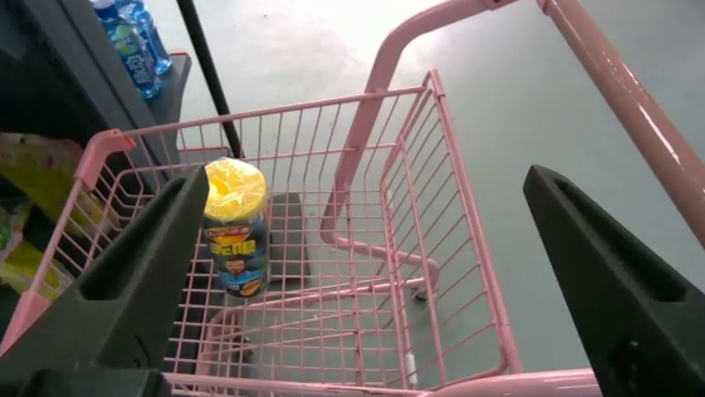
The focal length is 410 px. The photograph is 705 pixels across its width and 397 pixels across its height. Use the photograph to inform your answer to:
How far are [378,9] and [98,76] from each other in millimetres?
1671

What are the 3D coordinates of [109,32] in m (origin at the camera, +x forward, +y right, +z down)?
(0.746, -0.456, -0.312)

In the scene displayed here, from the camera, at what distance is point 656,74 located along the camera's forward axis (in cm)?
172.4

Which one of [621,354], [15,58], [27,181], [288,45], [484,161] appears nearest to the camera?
[621,354]

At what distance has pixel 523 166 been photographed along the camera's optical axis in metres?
1.44

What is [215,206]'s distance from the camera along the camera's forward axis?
358 mm

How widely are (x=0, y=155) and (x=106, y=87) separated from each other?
16.7cm

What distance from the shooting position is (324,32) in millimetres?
1892

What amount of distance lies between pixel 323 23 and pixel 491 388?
6.380 ft

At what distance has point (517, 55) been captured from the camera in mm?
1793

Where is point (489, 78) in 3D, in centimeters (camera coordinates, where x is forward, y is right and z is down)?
(171.1, 55.4, -49.0)

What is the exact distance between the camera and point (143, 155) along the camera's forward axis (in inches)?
23.33

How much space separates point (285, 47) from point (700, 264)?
166.7cm

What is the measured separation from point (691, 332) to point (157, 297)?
10.0 cm

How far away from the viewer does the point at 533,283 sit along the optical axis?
119.7cm

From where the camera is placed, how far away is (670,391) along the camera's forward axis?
7.1 centimetres

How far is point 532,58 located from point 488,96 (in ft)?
1.06

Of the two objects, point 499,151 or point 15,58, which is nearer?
point 15,58

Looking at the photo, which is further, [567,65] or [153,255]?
[567,65]

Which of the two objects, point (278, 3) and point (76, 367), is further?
point (278, 3)

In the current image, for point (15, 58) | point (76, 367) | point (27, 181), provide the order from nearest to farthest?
point (76, 367)
point (15, 58)
point (27, 181)

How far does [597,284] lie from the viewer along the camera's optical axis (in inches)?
3.57

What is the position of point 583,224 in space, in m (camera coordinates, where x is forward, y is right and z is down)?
(0.099, 0.053, 0.006)
